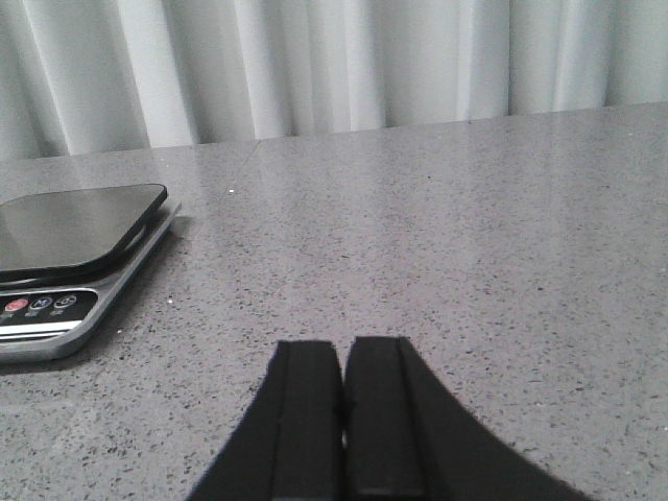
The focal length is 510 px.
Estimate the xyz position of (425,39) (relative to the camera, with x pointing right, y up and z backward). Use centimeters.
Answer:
(12.1, 25.4, -66.0)

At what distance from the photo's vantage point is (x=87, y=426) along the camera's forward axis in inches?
9.28

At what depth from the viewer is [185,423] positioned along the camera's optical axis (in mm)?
232

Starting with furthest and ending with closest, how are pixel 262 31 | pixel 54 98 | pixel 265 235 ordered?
pixel 54 98 > pixel 262 31 > pixel 265 235

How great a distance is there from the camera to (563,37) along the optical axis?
642mm

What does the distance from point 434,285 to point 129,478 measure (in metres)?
0.192

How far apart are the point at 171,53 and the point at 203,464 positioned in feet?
1.870

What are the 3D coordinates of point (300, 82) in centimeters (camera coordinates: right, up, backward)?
(-4.1, 20.6, -68.4)

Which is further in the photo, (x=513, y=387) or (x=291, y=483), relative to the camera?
(x=513, y=387)

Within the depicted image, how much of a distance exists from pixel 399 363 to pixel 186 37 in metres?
0.659

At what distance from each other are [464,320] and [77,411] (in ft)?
0.652

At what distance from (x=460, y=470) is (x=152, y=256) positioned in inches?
14.26

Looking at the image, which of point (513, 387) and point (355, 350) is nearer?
point (355, 350)

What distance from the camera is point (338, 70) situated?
2.202ft

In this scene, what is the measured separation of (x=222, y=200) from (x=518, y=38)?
44.0cm

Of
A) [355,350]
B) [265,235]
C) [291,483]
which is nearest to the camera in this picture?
[291,483]

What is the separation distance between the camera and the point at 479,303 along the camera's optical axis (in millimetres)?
292

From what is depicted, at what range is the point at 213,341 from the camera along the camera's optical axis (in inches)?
11.22

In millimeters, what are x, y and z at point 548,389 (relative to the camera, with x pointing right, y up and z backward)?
(96, -66, -228)

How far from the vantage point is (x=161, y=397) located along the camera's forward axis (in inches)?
9.78

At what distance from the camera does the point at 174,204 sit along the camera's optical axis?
1.417 ft

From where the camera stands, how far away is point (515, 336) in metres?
0.263

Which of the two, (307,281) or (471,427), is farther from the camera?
(307,281)
